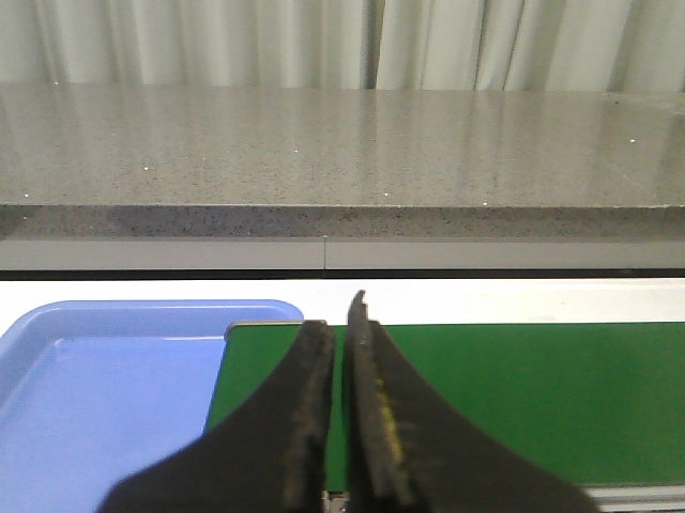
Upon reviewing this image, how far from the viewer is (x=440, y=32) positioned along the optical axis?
1.054 m

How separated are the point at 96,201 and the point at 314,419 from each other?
0.560 metres

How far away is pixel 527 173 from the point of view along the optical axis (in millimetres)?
672

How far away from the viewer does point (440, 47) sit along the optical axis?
42.09 inches

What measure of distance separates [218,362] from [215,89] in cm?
73.3

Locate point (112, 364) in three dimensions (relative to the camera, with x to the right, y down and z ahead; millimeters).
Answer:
(-206, 118, 473)

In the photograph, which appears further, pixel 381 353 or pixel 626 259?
pixel 626 259

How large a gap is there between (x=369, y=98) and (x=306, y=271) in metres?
0.534

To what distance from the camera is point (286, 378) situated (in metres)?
0.081

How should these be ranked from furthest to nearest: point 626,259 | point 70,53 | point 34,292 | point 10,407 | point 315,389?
point 70,53 → point 626,259 → point 34,292 → point 10,407 → point 315,389

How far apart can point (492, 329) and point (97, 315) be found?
0.360m

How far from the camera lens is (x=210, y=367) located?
0.471m

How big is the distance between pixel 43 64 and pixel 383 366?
49.51 inches

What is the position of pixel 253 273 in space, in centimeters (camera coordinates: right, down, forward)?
(-10.5, 4.7, 61.1)

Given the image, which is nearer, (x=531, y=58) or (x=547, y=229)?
(x=547, y=229)

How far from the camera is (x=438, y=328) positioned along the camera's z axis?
0.419 m

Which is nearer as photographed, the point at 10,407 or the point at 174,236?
the point at 10,407

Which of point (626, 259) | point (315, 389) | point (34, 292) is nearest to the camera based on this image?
point (315, 389)

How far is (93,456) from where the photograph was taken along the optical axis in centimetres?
38.4

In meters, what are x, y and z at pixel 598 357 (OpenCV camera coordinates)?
(0.188, 0.092, 0.390)

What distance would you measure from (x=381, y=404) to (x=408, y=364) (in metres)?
0.014

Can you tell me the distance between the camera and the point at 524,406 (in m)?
0.347

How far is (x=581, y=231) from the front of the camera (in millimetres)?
593
